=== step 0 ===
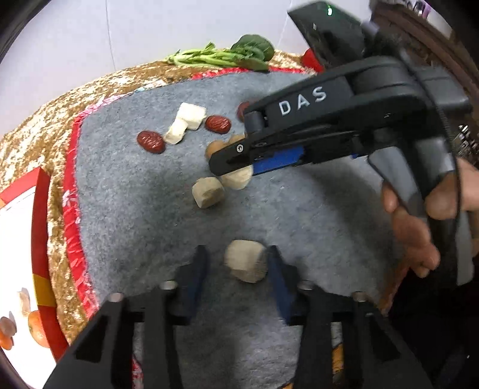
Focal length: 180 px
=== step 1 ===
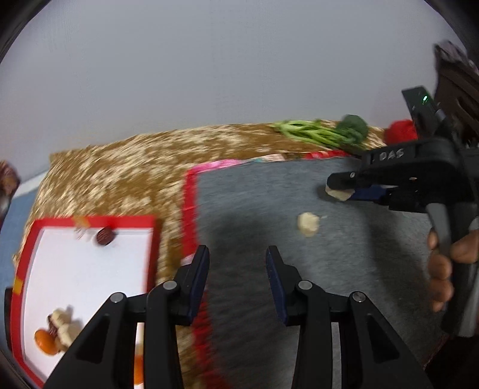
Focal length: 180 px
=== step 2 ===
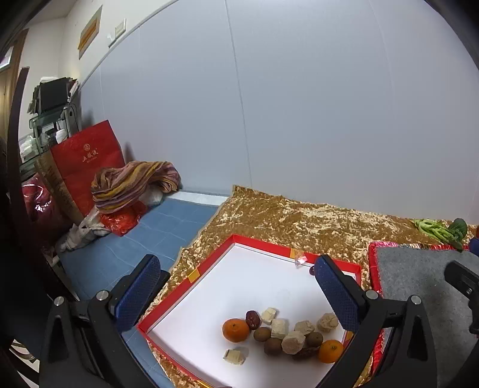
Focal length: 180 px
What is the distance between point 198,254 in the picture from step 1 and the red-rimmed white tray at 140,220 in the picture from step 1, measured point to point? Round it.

about 4in

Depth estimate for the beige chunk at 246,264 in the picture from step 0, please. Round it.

about 4in

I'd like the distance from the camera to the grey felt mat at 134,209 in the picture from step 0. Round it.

about 5in

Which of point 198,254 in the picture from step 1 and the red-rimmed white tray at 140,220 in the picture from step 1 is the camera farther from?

the red-rimmed white tray at 140,220 in the picture from step 1

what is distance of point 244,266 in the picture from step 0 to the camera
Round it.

about 4in

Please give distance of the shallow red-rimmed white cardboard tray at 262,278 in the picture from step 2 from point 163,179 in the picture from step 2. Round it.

about 19in

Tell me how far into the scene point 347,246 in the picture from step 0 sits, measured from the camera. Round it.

about 6in

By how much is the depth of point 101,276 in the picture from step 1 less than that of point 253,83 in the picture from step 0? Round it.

3in

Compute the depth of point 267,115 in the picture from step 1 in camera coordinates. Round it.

about 14in

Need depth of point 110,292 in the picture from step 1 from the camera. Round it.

about 6in

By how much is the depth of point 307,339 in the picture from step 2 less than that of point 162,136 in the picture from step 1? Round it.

5in

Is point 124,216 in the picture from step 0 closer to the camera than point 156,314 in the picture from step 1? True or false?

false

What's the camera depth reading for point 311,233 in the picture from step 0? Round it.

about 6in

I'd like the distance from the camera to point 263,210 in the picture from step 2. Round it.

about 18in

